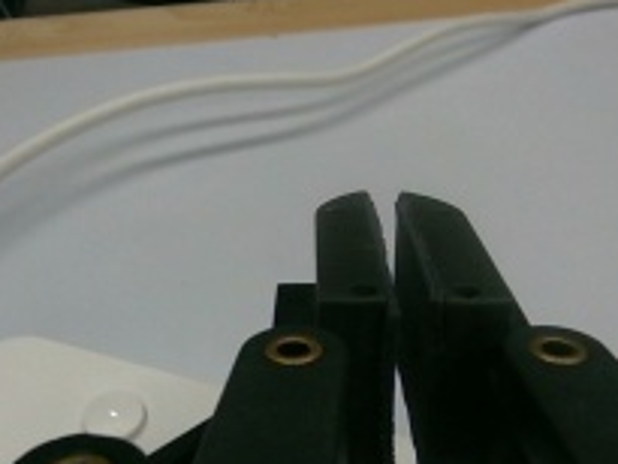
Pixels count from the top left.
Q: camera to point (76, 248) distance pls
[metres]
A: 0.25 metres
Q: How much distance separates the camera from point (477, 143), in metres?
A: 0.31 metres
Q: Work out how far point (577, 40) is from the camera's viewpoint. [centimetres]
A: 40 centimetres
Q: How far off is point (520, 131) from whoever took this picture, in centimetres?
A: 32 centimetres
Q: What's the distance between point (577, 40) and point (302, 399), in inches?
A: 15 inches
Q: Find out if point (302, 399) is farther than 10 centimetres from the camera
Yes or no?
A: no
